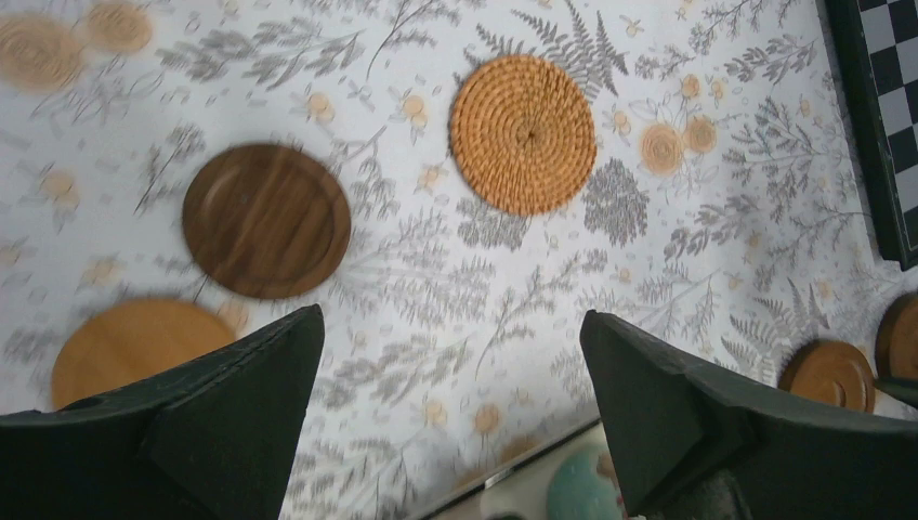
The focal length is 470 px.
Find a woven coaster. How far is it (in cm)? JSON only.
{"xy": [521, 130], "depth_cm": 31.2}
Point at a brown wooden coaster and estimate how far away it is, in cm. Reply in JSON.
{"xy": [265, 213], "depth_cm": 26.2}
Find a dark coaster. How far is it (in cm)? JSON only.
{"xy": [827, 376], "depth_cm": 40.7}
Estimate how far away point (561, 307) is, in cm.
33.1
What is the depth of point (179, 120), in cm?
25.3
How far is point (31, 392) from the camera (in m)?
0.235
